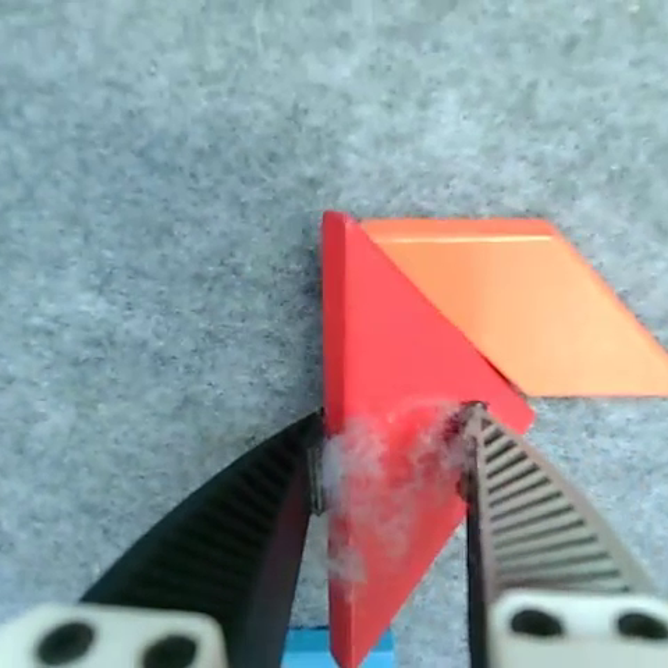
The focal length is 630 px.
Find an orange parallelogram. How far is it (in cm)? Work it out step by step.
Pixel: (517, 288)
Endpoints: (482, 353), (581, 258)
Size in the image = √((581 - 482)² + (353 - 258)²) = 137 px
Real size ≈ 2.3 cm
Distance = focal length · real size / size in the image = 630 · 2.3 / 137 = 10.6 cm
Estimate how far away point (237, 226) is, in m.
0.102
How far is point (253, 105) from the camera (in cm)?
9.1
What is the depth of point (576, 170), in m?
0.094
